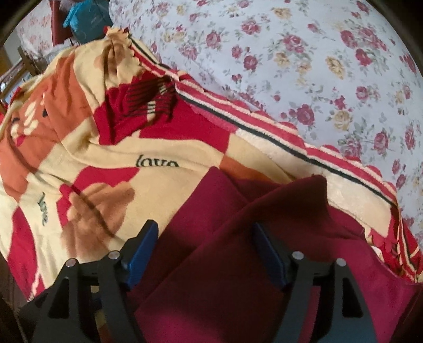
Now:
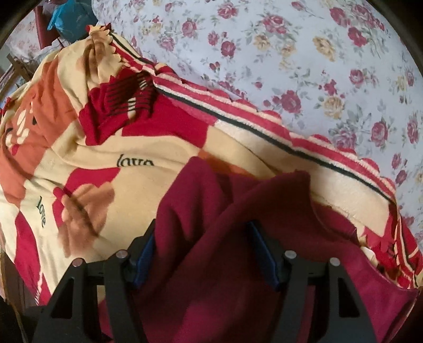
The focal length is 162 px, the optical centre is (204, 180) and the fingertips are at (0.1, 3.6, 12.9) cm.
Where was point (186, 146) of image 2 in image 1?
[209, 151]
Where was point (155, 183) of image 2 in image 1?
[179, 184]
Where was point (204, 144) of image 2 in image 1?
[226, 150]
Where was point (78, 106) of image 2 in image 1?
[94, 104]
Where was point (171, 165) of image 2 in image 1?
[196, 167]
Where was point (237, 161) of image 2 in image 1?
[256, 167]
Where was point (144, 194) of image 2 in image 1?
[168, 195]
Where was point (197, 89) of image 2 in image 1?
[218, 98]
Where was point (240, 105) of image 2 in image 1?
[259, 116]
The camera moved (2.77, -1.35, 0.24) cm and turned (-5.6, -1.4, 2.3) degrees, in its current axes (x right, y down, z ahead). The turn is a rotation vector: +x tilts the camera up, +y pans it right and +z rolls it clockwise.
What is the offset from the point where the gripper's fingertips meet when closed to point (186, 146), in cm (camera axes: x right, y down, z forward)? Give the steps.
Match in image 1: (209, 151)
Lens distortion: small
Without the rotation = (209, 151) rotated by (5.6, 1.4, -2.3) degrees = (212, 134)
Shift in x = 212 - 186 = 26 px
Pixels from centre = 212 - 204 = 8 px
Depth = (focal length × move right - pixels from centre × move ahead) / shift = (162 × 2.77 - 8 × 0.24) / 26 = (448.74 - 1.92) / 26 = 446.82 / 26 = 17.2 cm
Right of the camera = (x - centre x) × depth / focal length = (186 - 204) × 17.2 / 162 = -1.9 cm
Down from the camera = (y - centre y) × depth / focal length = (146 - 180) × 17.2 / 162 = -3.6 cm
From the fingertips = (right, down, depth) - fingertips = (-1.9, -3.6, 17.2) - (0.1, 3.6, 12.9) = (-2.0, -7.2, 4.3) cm
If I closed now, would that point be between the fingertips? no
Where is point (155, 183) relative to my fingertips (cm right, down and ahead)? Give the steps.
Match in image 1: (179, 184)
Lens distortion: small
Without the rotation = (179, 184) rotated by (5.6, 1.4, -2.3) degrees = (183, 169)
Shift in x = 183 - 155 = 28 px
Pixels from centre = 183 - 204 = -21 px
Depth = (focal length × move right - pixels from centre × move ahead) / shift = (162 × 2.77 - (-21) × 0.24) / 28 = (448.74 - (-5.04)) / 28 = 453.78 / 28 = 16.2 cm
Right of the camera ≈ -5.1 cm
Down from the camera ≈ 0.3 cm
From the fingertips = (right, down, depth) - fingertips = (-5.1, 0.3, 16.2) - (0.1, 3.6, 12.9) = (-5.2, -3.3, 3.3) cm
If I closed now, would that point be between the fingertips? no
